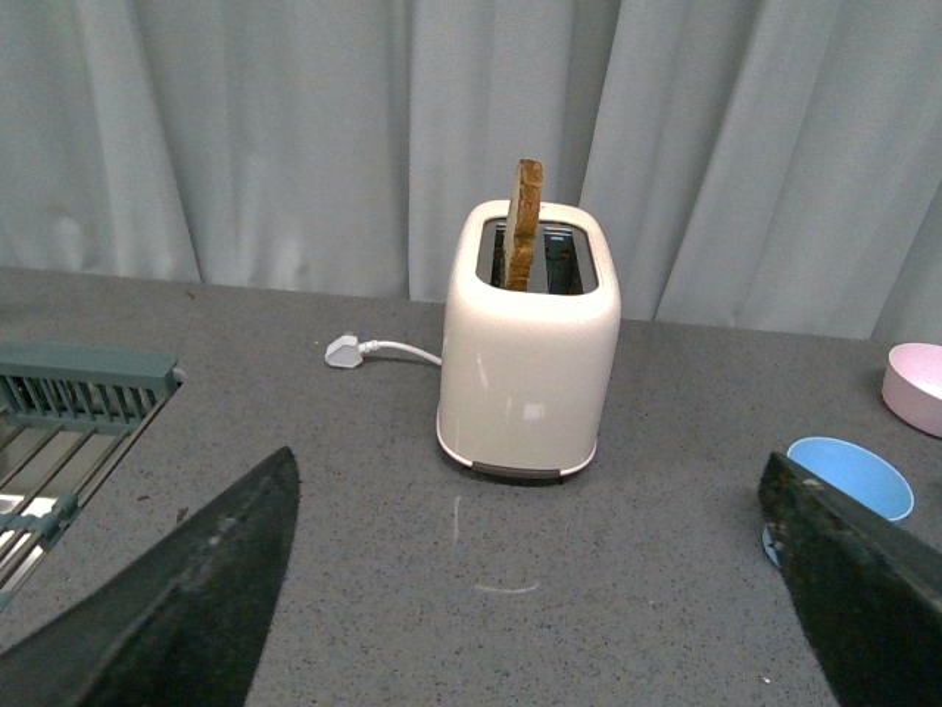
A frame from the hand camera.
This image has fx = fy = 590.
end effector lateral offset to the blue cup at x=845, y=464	right by 26 centimeters
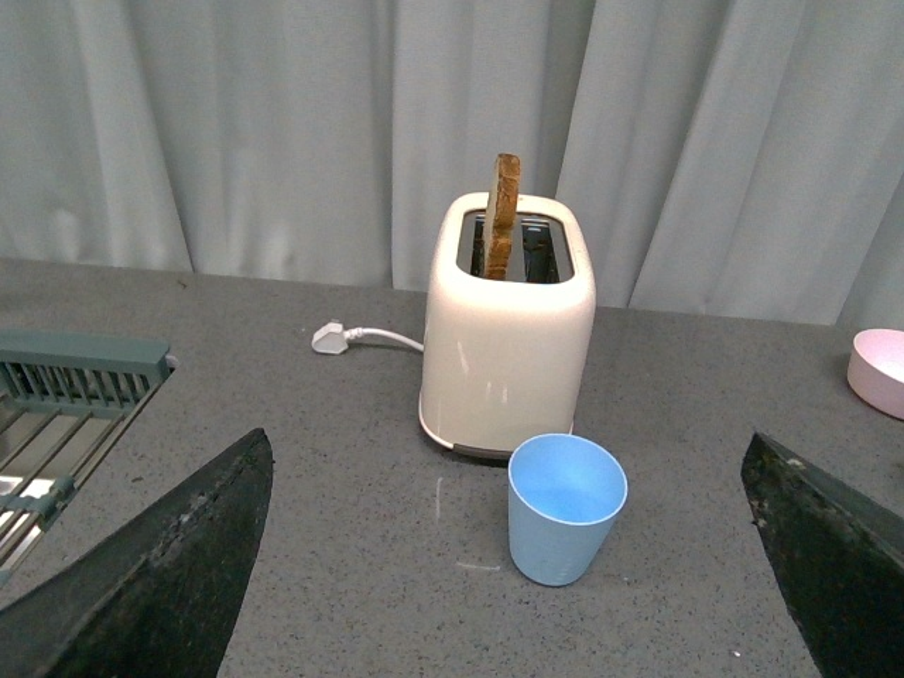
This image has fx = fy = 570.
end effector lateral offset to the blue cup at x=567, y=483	right by 8 centimeters
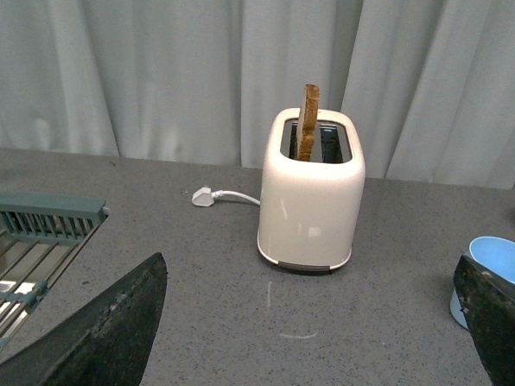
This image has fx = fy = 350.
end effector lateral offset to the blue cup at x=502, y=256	right by 27 centimeters
